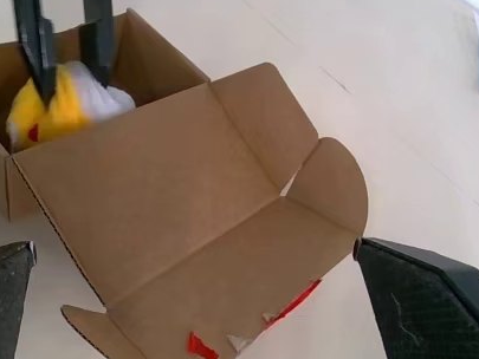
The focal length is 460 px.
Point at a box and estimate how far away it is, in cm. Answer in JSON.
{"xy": [162, 198], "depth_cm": 27.2}
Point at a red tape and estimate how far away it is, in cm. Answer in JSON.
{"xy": [196, 346], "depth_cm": 23.3}
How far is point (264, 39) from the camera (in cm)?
47.1
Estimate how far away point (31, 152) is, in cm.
23.4
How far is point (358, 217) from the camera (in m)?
0.30
